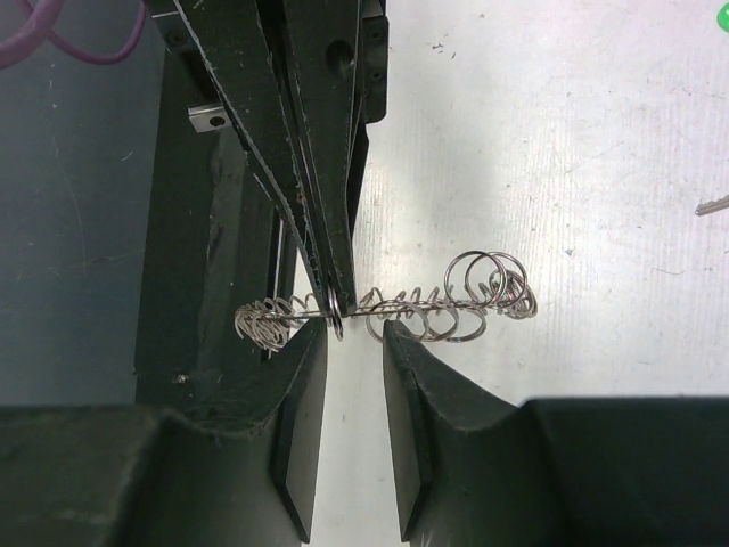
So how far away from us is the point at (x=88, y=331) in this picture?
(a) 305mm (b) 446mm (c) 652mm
b
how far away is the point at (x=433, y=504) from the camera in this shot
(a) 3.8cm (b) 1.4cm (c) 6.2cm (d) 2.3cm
c
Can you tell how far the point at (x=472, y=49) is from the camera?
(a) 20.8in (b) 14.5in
b
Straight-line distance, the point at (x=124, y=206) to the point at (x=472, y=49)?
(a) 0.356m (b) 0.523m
a
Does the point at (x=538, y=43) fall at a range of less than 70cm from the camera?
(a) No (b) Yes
b
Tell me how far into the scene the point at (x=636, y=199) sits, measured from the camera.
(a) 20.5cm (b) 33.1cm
b
